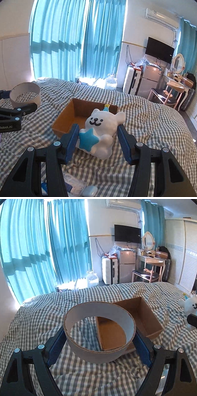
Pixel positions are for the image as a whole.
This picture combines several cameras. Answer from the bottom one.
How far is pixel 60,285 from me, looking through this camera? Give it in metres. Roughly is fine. 2.21 metres
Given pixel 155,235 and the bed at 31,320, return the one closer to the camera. the bed at 31,320
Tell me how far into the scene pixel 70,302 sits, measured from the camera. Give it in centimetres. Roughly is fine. 56 centimetres
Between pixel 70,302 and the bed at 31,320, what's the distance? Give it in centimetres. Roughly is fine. 26 centimetres
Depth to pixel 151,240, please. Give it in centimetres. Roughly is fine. 185 centimetres
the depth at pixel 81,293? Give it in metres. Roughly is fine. 0.62 metres
